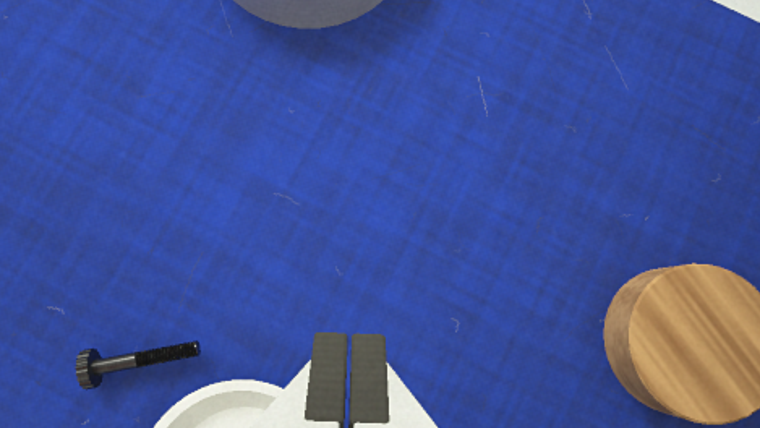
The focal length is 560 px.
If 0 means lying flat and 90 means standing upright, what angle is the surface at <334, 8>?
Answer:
90°.
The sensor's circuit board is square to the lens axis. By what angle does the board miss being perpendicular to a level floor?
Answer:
79°.
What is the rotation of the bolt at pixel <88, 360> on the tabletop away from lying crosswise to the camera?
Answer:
11°.
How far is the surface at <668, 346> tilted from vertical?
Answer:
90°.
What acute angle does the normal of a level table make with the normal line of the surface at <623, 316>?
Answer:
89°.
